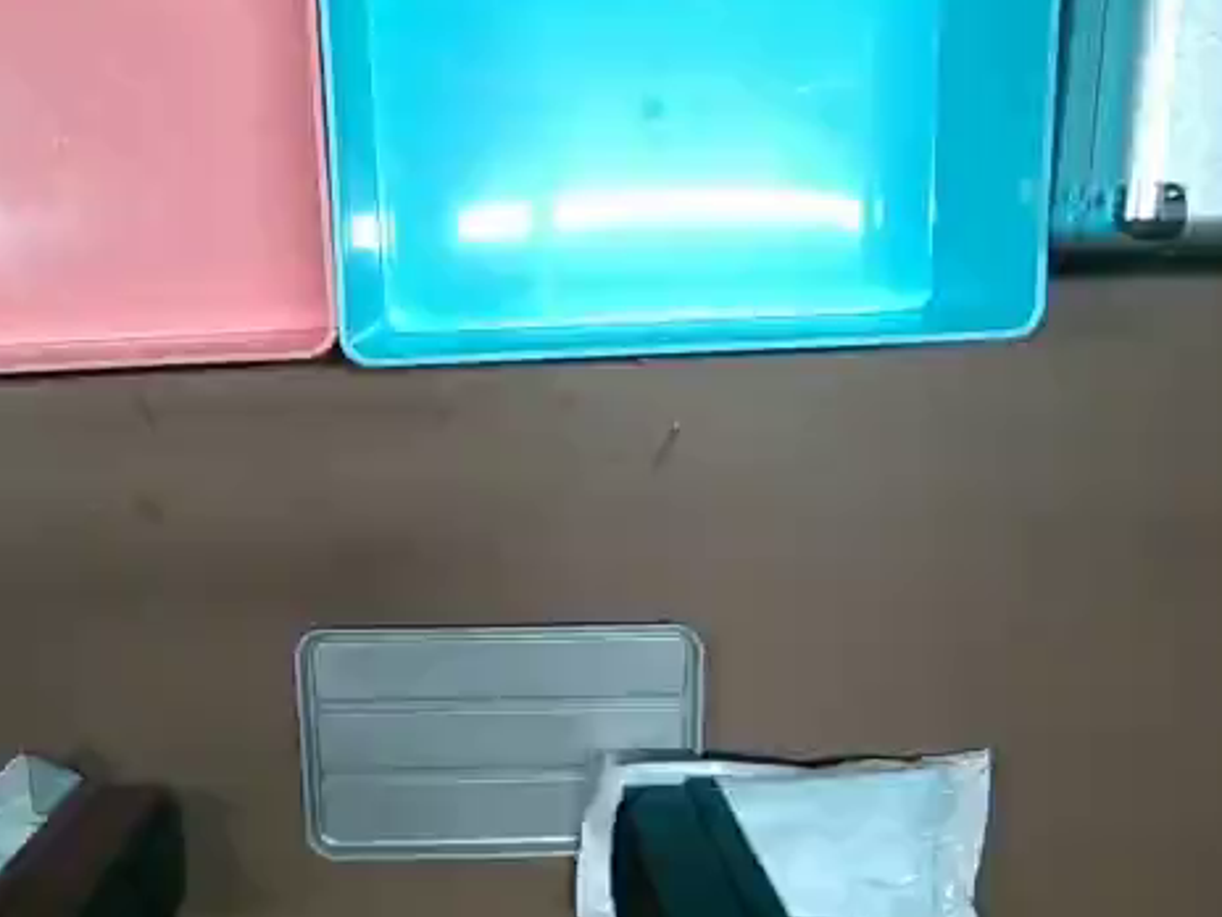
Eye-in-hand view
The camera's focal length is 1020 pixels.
depth of the white wrapper: 60.0 centimeters
far object the brown table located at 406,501 vs the silver metal case: The brown table
the pink box located at 51,133–the white wrapper located at 838,857 distance: 61.1 centimeters
